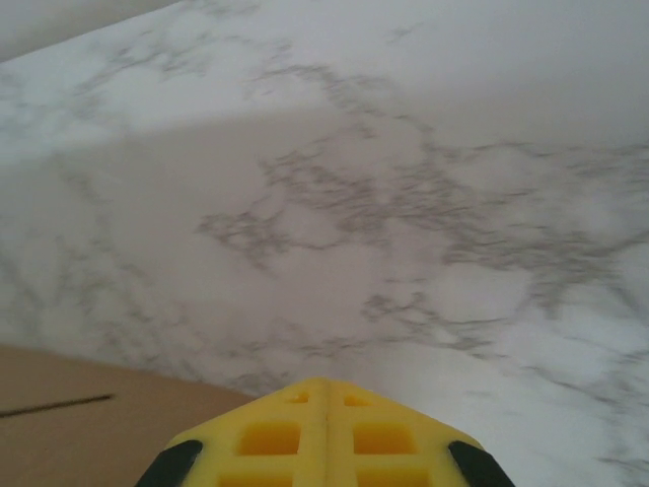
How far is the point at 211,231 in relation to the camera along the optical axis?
231 mm

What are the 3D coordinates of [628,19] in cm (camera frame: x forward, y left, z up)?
(14.9, -11.4, 8.5)

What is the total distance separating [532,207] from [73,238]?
1.007 ft

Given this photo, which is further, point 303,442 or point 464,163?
point 464,163

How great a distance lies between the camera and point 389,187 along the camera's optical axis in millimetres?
182

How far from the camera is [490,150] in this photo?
0.164m

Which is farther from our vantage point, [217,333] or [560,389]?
[217,333]

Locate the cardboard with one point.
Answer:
(82,427)

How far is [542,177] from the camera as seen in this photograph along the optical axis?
6.01 inches

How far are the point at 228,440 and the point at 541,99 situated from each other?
0.543 ft

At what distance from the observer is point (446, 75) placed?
0.589ft

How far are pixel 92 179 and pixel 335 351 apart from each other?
240 millimetres

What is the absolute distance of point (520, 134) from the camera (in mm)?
159

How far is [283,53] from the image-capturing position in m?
0.231

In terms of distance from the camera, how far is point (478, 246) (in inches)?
6.27

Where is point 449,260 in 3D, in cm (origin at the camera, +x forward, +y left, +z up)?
(16.3, -5.1, -0.5)

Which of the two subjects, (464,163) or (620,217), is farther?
(464,163)
